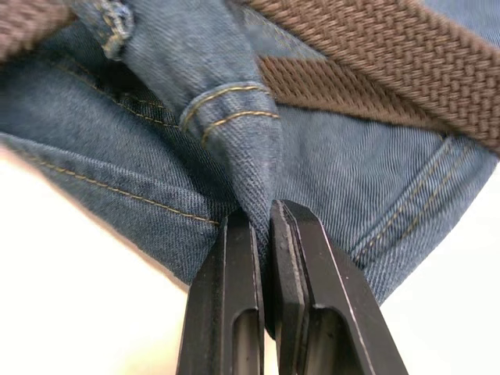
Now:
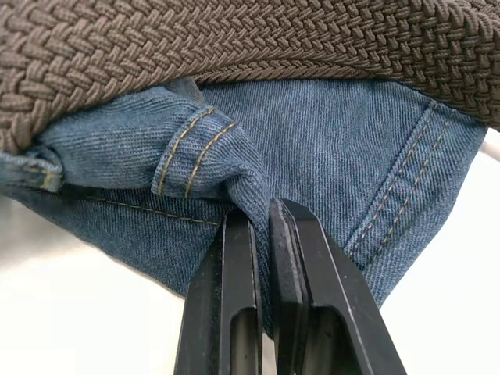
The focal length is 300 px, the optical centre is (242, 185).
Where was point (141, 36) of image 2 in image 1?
out of view
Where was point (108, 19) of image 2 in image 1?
out of view
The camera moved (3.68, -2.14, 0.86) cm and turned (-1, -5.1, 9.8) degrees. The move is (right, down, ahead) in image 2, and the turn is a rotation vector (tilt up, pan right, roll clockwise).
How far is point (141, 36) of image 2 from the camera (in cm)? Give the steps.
Match in image 1: out of view, so can't triangulate
Depth by eye ≈ 8.4 cm
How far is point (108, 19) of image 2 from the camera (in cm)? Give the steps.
Match in image 1: out of view, so can't triangulate
Depth by eye ≈ 7.8 cm
